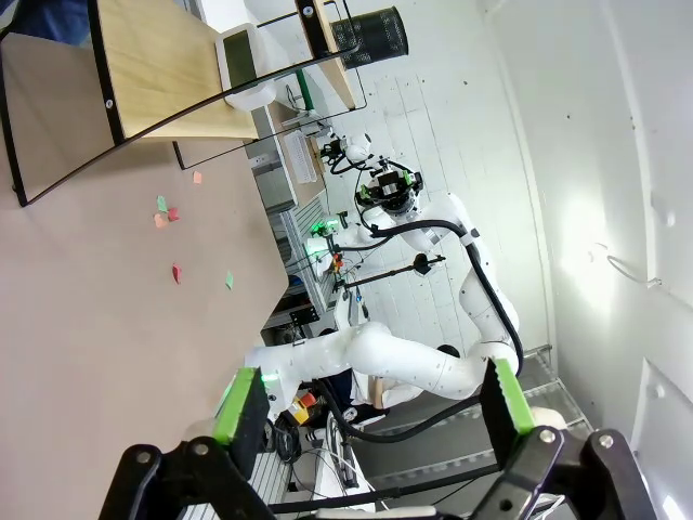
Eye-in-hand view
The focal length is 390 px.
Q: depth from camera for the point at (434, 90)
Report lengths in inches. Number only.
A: 131.9
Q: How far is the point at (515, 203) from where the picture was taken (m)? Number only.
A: 3.579
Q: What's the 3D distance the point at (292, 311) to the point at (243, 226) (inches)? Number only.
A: 51.0
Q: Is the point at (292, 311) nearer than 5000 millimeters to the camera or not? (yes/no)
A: Yes
